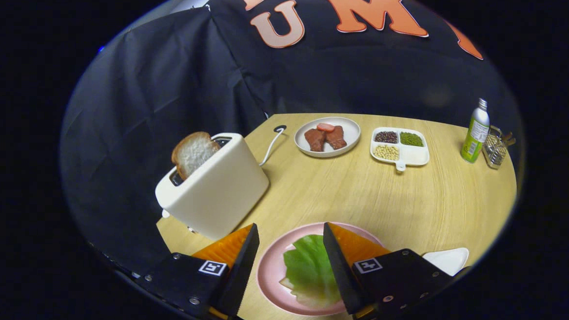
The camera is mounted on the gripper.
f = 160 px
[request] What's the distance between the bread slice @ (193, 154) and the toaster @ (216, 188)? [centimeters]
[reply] 8.5 centimeters
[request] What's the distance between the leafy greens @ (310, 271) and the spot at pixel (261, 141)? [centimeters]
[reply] 53.3 centimeters
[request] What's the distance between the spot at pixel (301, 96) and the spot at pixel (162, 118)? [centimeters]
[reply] 77.6 centimeters
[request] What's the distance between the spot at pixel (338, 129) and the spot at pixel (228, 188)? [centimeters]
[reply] 37.6 centimeters
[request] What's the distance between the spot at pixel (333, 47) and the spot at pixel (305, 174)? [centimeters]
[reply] 59.0 centimeters
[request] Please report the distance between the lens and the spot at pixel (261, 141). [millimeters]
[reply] 622 millimeters
